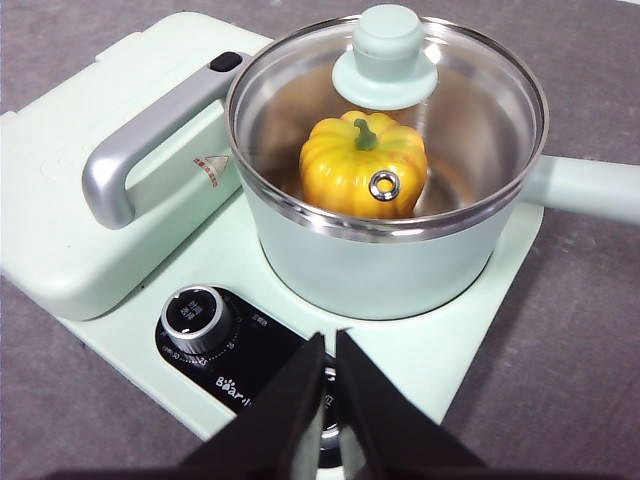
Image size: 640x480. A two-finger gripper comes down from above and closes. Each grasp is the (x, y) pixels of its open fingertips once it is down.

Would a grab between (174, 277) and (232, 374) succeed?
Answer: Yes

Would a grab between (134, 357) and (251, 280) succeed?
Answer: No

